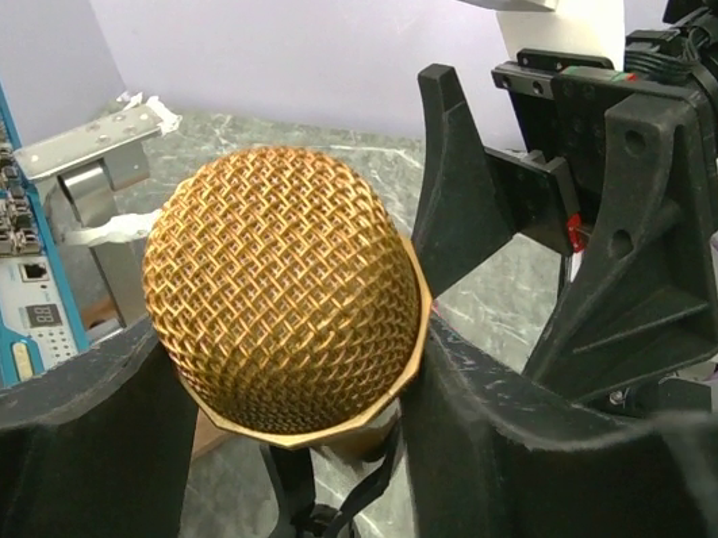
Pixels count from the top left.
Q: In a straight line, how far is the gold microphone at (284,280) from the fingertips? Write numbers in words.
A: forty-four millimetres
